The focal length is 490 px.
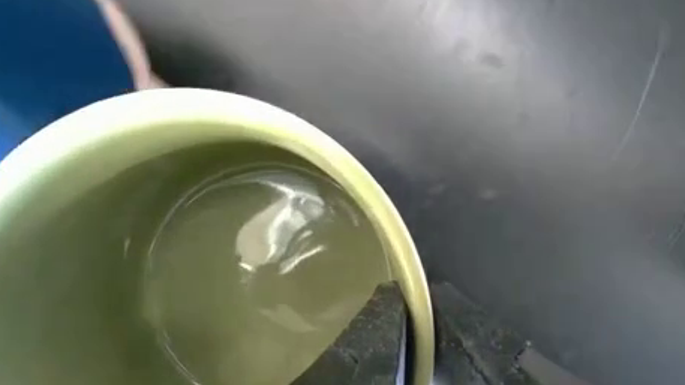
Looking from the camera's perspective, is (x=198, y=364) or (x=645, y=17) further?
(x=645, y=17)

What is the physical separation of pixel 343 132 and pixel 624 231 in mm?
147

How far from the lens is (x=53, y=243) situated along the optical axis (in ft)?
0.395

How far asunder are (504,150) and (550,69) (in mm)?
43

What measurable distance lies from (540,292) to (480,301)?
1.20 inches

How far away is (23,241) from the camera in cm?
11.2

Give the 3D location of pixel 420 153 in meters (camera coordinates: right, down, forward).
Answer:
(0.039, -0.019, 0.242)

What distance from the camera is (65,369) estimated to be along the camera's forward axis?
0.402ft

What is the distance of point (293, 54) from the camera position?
0.811 ft

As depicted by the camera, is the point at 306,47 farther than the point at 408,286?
Yes

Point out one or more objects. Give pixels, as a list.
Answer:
- olive-green-inside mug (188, 274)

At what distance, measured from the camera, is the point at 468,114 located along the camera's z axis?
0.237 meters

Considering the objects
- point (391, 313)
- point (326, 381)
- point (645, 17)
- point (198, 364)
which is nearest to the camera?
point (326, 381)

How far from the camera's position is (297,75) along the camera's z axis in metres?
0.248

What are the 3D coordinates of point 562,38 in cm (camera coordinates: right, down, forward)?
(10.4, -7.3, 22.6)

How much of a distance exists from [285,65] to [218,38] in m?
0.037

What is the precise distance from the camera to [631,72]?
0.223m

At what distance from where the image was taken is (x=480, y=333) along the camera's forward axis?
0.252 ft
